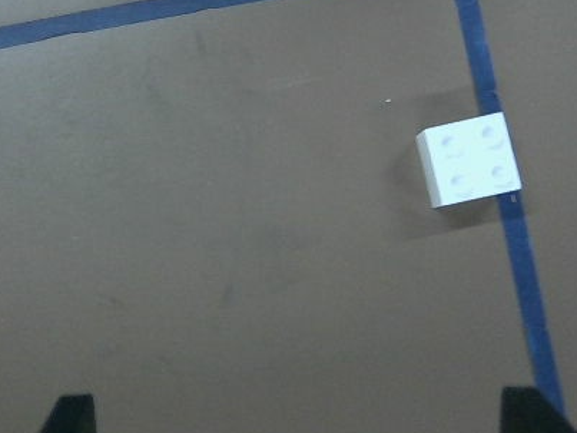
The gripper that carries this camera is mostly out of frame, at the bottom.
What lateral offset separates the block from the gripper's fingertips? 8 cm to the right
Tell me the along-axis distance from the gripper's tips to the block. 11 cm
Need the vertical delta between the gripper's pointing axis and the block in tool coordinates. 5 cm up
